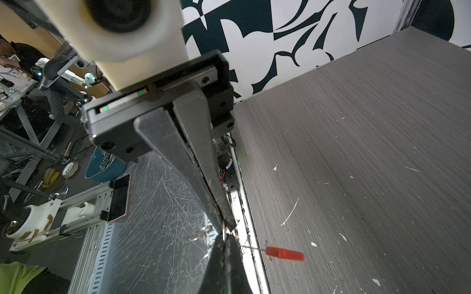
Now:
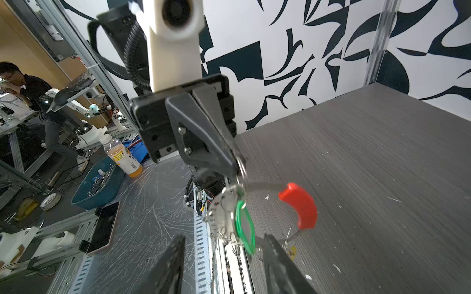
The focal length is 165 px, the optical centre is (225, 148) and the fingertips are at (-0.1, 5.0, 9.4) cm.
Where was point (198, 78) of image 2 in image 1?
[184, 61]
